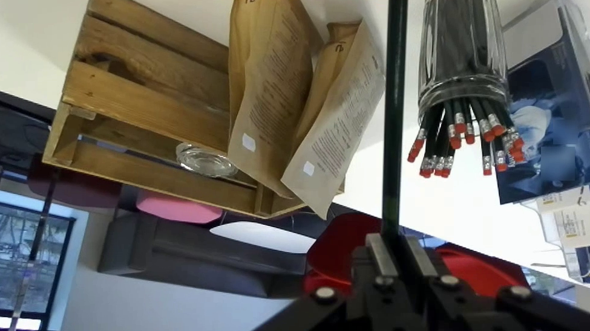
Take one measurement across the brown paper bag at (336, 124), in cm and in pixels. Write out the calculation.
Actual span ≈ 20.2 cm
Opposite edges: (302, 199), (374, 44)
Span in the image = √((374 − 302)² + (199 − 44)²) = 171 px
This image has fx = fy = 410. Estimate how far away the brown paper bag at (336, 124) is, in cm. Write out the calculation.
Depth = focal length × actual span ÷ span in the image = 410 × 20.2 ÷ 171 = 48.4 cm
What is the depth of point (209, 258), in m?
3.994
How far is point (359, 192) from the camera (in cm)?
98.2
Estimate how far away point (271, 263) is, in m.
4.344
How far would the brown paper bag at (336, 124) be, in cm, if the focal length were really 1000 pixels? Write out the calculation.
Depth = focal length × actual span ÷ span in the image = 1000 × 20.2 ÷ 171 = 118.1 cm
